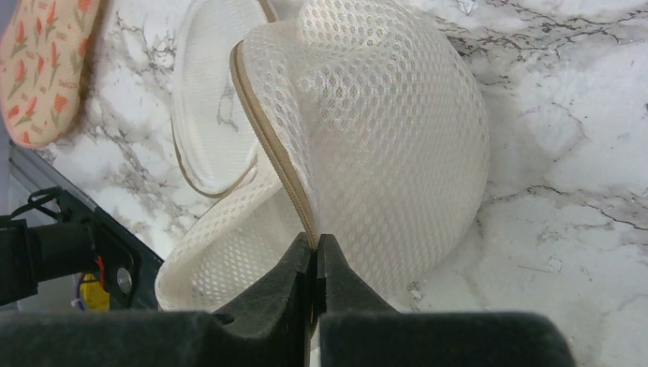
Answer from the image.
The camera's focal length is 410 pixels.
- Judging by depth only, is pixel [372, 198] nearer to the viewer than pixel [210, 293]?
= yes
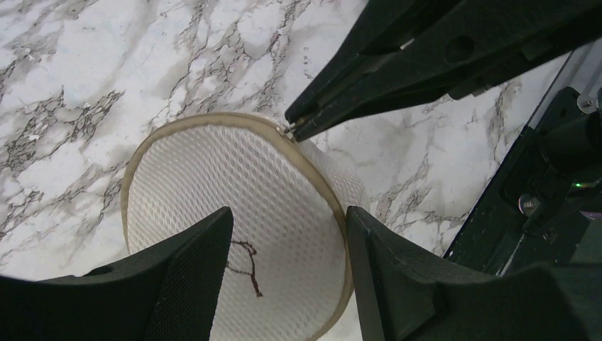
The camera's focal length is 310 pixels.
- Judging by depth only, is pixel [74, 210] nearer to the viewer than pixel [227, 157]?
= no
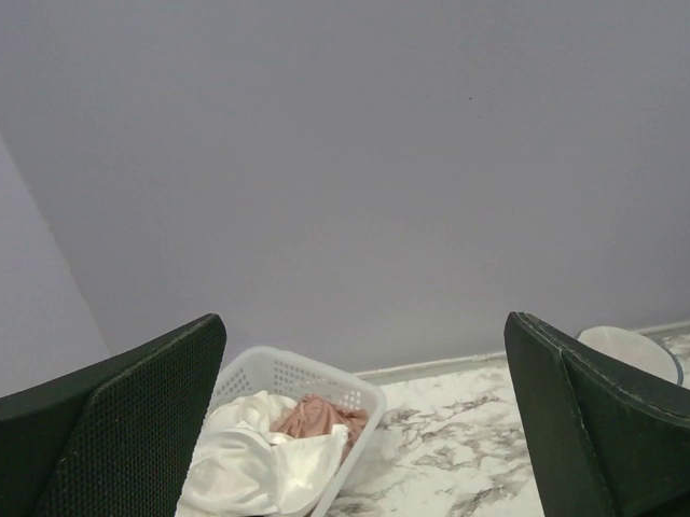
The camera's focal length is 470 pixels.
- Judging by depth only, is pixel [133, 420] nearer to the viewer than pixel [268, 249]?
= yes
